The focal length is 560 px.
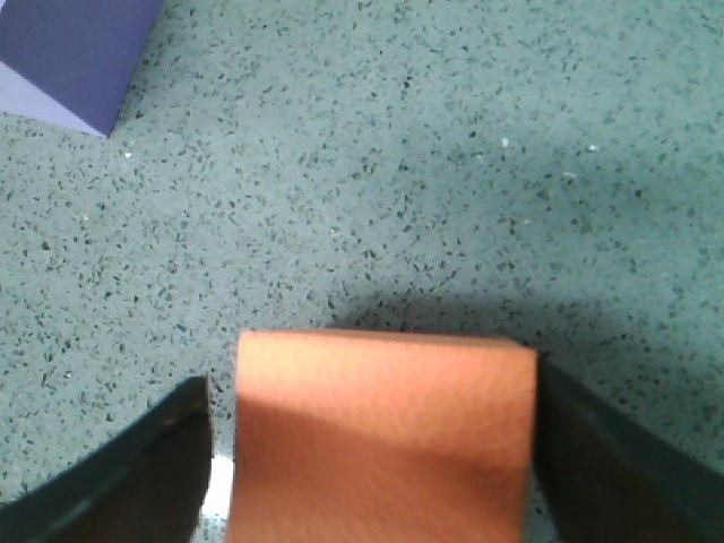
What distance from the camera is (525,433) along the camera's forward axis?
0.339 feet

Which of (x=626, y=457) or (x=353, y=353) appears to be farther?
(x=353, y=353)

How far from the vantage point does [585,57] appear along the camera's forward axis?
0.618 feet

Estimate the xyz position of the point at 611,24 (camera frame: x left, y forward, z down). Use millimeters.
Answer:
(-85, 189, -79)

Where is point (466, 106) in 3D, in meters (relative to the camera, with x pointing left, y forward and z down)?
(-0.037, 0.190, -0.052)

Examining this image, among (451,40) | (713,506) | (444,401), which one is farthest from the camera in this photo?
(451,40)

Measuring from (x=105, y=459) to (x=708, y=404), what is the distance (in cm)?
16.1

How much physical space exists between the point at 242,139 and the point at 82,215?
0.063m

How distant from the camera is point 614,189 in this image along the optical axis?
17.8 centimetres

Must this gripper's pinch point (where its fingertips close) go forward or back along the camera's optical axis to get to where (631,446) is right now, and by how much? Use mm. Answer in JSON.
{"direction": "back", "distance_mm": 36}

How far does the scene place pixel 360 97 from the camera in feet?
0.643

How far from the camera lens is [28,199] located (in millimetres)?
203

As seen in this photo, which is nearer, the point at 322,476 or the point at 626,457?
the point at 626,457

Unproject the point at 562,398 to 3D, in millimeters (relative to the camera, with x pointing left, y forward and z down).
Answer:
(-36, 97, 24)

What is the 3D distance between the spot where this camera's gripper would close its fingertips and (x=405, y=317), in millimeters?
65

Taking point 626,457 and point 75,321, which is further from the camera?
point 75,321

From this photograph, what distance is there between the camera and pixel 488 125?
0.188 meters

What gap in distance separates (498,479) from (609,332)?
0.086 metres

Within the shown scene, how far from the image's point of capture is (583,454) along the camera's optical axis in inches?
3.56

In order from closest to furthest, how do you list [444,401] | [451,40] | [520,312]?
[444,401]
[520,312]
[451,40]

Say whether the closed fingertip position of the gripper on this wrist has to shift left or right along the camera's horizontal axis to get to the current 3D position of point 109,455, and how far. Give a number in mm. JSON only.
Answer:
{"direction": "left", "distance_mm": 40}

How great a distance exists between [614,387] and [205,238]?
0.139 meters

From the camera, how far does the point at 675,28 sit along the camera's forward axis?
0.186 meters

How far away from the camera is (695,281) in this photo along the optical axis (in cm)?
17.0

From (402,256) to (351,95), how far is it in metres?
0.061

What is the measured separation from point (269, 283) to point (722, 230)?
0.468ft

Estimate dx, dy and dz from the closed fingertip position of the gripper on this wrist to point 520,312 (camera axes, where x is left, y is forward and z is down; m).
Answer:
(-0.048, 0.058, -0.015)
